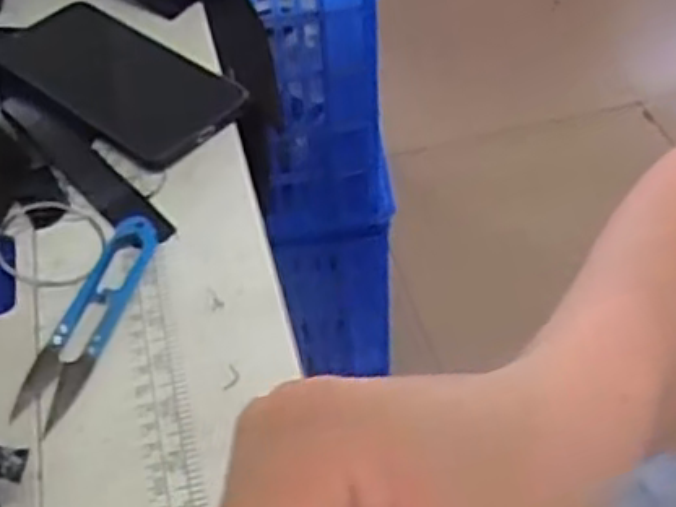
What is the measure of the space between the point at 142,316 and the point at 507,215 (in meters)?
1.303

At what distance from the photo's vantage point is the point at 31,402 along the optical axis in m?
0.413

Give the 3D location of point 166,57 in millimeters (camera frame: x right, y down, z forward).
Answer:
(-104, -119, 571)

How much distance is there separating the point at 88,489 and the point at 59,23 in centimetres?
34.7

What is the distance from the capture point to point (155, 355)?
43.1 cm

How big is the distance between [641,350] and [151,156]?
1.024 ft

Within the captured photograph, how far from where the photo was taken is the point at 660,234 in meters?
0.355

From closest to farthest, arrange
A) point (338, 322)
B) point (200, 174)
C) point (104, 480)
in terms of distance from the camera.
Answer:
1. point (104, 480)
2. point (200, 174)
3. point (338, 322)

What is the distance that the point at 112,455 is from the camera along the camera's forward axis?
0.398 m

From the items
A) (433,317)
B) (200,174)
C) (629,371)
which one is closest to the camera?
(629,371)

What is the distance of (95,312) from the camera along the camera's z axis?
0.447 metres

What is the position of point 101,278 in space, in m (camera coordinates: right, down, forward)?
(-0.114, 0.012, 0.458)

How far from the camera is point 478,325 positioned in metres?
1.612

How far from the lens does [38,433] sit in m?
0.406

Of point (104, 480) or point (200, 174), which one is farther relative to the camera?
point (200, 174)

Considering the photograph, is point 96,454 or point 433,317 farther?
point 433,317

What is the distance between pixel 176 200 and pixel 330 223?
1.720 ft

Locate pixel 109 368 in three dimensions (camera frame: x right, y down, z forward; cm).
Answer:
(-10.1, 5.1, 42.3)

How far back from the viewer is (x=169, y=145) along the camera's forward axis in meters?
0.519

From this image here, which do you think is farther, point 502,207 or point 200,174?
point 502,207

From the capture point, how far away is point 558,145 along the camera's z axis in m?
1.751

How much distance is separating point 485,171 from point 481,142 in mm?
62

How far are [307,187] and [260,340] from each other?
0.553m
